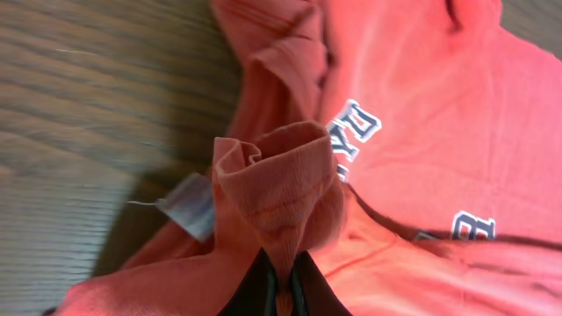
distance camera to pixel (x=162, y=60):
6.5 inches
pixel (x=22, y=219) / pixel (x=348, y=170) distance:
7.7 inches
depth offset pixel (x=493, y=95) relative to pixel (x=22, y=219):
4.0 inches
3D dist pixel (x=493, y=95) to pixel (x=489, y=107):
0.5 inches
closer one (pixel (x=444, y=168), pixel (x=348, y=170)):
pixel (x=348, y=170)
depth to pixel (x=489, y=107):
9.9 inches
